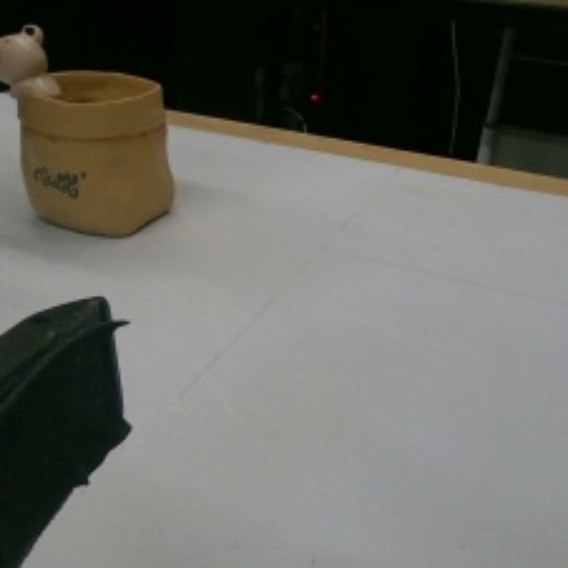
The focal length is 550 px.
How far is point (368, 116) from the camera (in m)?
1.829
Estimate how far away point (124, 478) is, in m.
0.178
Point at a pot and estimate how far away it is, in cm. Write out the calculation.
Location: (96, 157)
Edge pixels: (21, 146), (162, 107)
Size in the image = √((162 − 21)² + (146 − 107)²) = 146 px
Actual size ≈ 8.0 cm
Distance = focal length × actual size ÷ size in the image = 550 × 8.0 ÷ 146 = 30.1 cm
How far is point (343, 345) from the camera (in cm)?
24.0
